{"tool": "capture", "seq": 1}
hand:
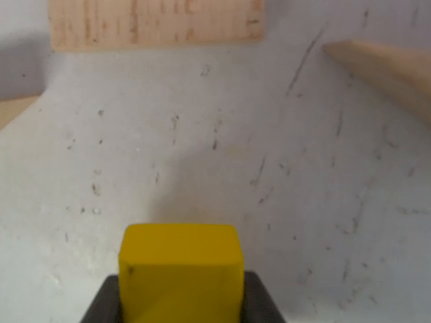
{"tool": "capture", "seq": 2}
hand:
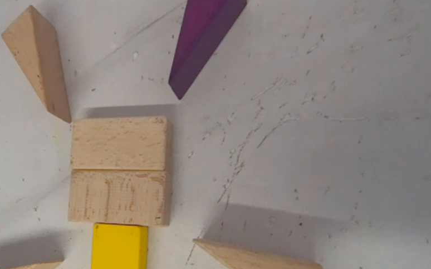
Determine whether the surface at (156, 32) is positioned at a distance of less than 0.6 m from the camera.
Yes.

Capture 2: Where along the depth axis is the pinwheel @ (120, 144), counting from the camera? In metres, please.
0.217

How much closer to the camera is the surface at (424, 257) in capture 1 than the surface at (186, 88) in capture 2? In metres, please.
0.125

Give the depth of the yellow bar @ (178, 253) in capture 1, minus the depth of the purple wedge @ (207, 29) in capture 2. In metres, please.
-0.138

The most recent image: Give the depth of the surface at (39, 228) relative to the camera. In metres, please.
0.227

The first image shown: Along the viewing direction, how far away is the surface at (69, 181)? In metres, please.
0.113

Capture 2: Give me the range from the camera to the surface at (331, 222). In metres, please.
0.209

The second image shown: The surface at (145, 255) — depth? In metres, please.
0.212

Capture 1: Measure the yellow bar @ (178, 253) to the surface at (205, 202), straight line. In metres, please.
0.029

